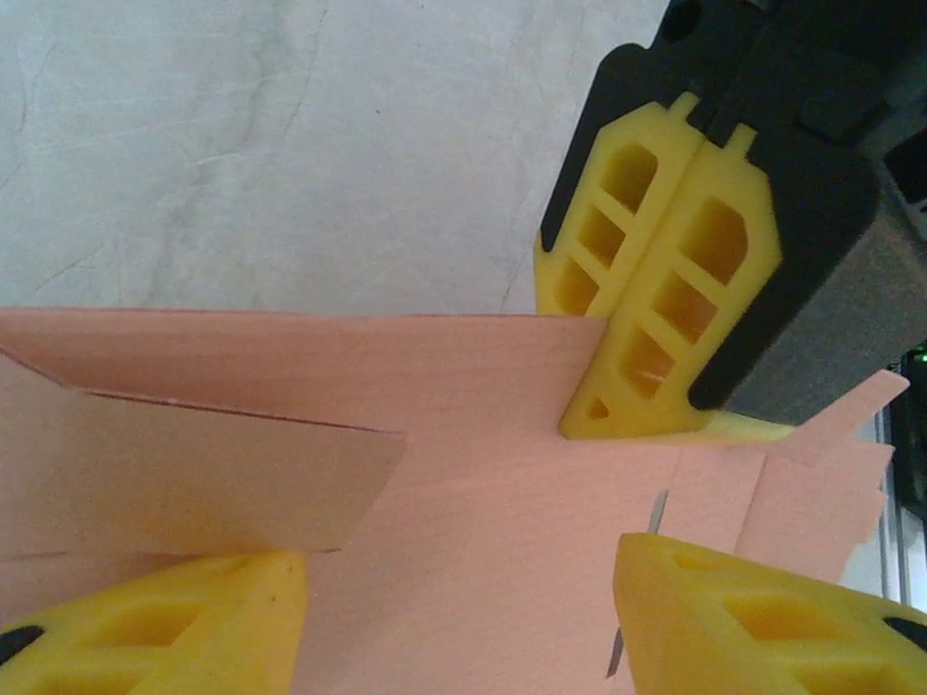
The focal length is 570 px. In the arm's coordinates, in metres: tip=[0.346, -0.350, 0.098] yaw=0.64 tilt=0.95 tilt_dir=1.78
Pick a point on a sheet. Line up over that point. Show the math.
Sheet: at (477, 435)
Where the gripper would land: (411, 566)
Offset right in the image ~ 0.003 m
Offset up in the image ~ 0.021 m
Image right, in the arm's axes = (cos(yaw), sin(yaw)) = (cos(0.64), sin(0.64)) = (0.802, 0.597)
Image up, in the arm's axes = (-sin(yaw), cos(yaw)) = (-0.597, 0.802)
Move = offset right * image right + offset up * image up = 0.003 * (0.802, 0.597) + 0.021 * (-0.597, 0.802) = (-0.010, 0.019) m
New position = tip + move = (0.346, -0.350) + (-0.010, 0.019) = (0.336, -0.331) m
Distance to move = sqrt((-0.010)**2 + 0.019**2) = 0.021 m
Lined up before moving (within 0.02 m)? 0.021 >= 0.02, so no
